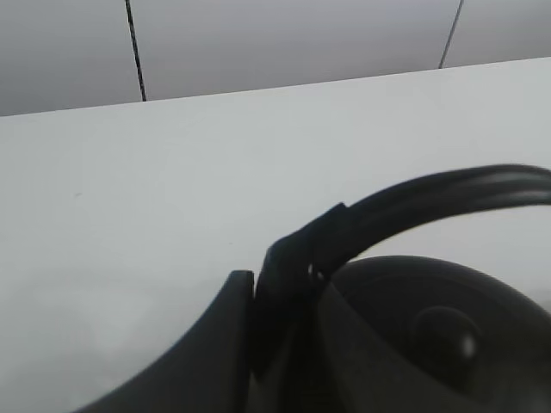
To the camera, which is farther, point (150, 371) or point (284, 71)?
point (284, 71)

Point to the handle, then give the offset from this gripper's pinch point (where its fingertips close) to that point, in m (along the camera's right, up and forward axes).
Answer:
[430,194], offset (0.033, 0.030, -0.031)

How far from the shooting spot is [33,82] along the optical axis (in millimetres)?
433

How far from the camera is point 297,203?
0.322 meters

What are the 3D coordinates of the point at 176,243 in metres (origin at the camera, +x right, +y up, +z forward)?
(-0.067, -0.038, 0.291)

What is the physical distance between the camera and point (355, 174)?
34.9 cm

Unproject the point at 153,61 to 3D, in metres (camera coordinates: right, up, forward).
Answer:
(-0.129, 0.135, 0.457)

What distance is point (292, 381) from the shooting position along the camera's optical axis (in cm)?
10.1

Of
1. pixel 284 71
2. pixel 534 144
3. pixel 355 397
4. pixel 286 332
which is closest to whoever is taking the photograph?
pixel 355 397

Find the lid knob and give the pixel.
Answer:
(443, 331)

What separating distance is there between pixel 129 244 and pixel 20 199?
0.103 m

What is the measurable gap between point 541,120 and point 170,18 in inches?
14.82

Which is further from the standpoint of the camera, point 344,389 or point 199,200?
point 199,200

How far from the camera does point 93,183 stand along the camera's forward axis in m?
0.338

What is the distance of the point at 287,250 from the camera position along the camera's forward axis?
0.100m

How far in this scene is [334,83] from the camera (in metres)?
0.470

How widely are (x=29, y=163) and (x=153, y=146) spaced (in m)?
0.100

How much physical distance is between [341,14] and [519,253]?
0.323 m

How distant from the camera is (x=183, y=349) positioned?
0.077 m
